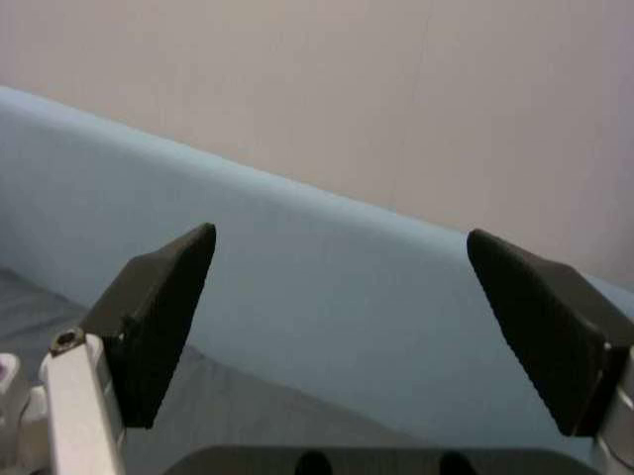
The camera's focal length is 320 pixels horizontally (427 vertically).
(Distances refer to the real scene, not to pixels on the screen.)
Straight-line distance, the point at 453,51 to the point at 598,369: 485 millimeters.
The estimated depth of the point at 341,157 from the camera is 511 millimeters.
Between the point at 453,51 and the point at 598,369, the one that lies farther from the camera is the point at 453,51.
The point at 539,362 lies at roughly 92 millimeters from the camera.
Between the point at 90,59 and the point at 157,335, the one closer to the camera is the point at 157,335.
